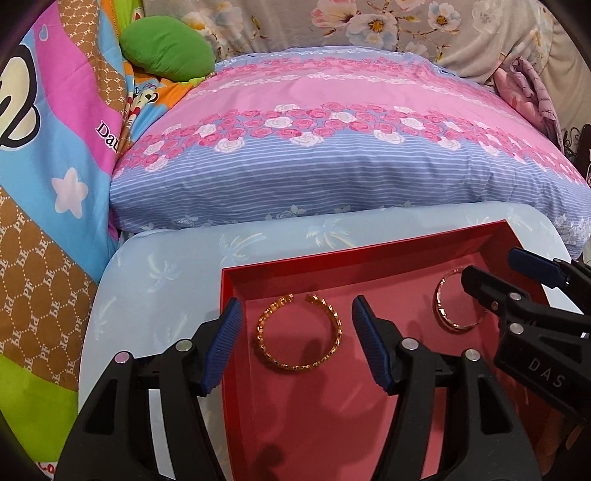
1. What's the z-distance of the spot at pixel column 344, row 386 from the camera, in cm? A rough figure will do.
13 centimeters.
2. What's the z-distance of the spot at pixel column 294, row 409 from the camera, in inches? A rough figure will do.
5 inches.
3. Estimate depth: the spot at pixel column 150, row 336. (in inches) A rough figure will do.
6 inches.
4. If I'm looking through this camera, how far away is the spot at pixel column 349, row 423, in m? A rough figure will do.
0.11 meters.
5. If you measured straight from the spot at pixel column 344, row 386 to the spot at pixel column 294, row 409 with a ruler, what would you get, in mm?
37 millimeters.
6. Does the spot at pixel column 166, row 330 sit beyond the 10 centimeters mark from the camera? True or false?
True.
